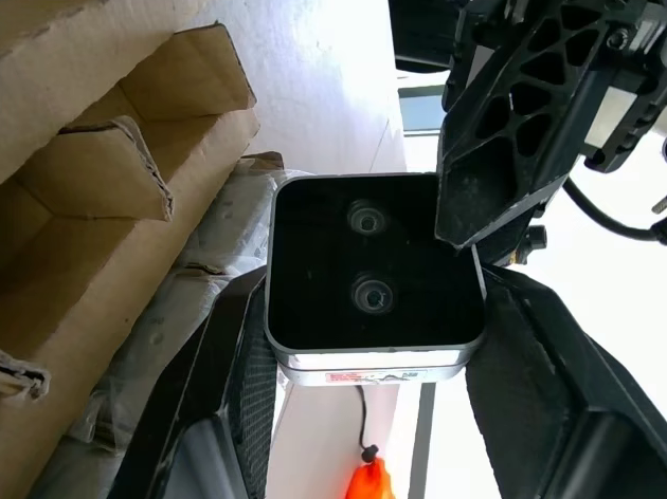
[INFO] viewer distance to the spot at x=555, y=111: 7.7cm
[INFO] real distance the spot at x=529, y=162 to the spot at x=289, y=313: 5.3cm
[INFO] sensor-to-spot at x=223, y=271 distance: 11.3cm
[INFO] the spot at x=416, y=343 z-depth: 8.0cm
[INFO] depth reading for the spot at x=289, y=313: 8.3cm
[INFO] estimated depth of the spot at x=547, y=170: 7.6cm
